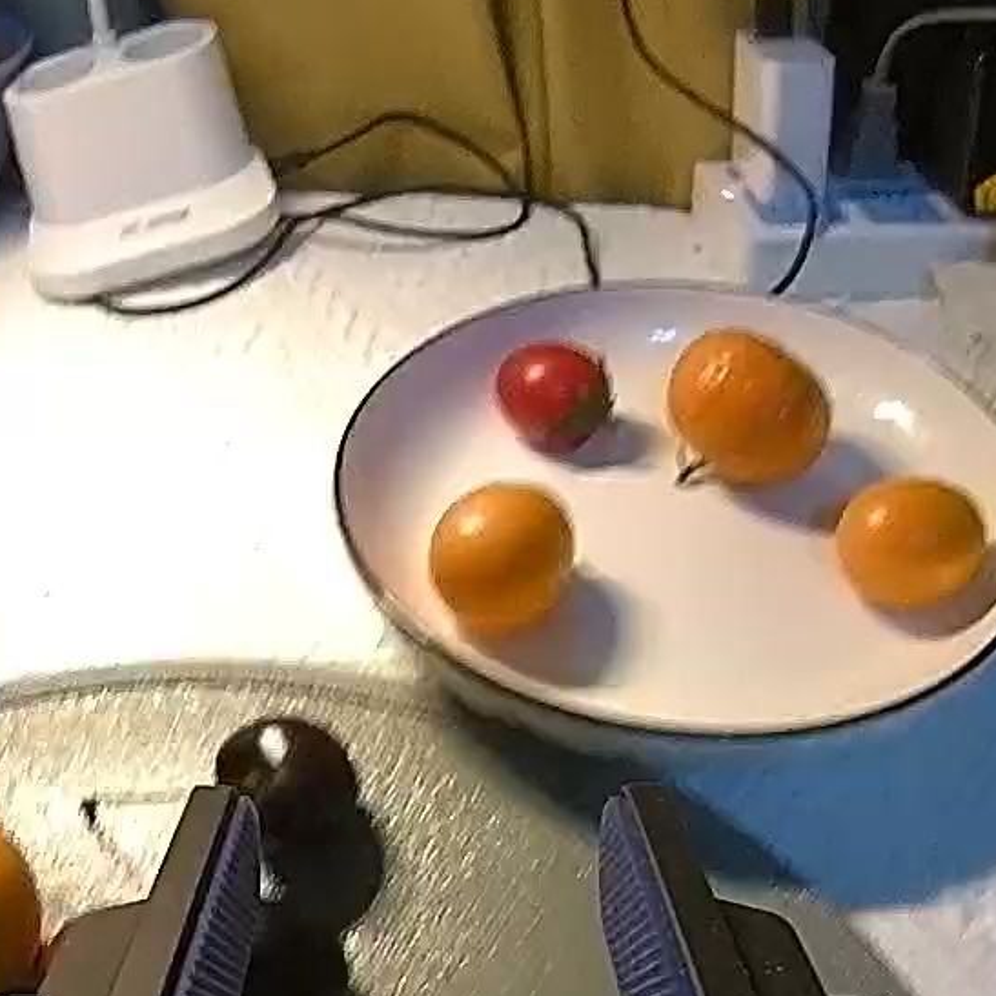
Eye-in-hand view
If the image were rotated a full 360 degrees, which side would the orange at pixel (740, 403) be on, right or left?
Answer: Right.
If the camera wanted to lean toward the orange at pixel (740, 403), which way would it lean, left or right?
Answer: Right.
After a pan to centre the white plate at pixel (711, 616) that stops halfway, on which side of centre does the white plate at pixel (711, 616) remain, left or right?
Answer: Right.
